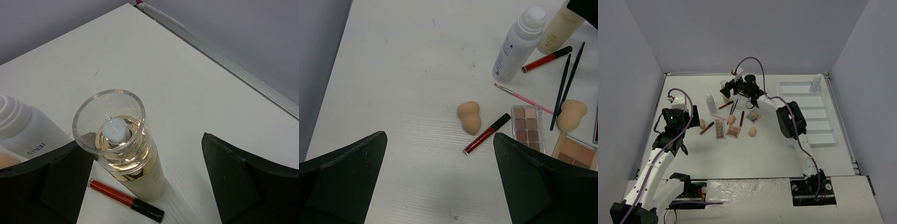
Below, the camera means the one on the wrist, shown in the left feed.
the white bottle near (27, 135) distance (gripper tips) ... 103mm
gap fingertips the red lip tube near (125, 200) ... 118mm
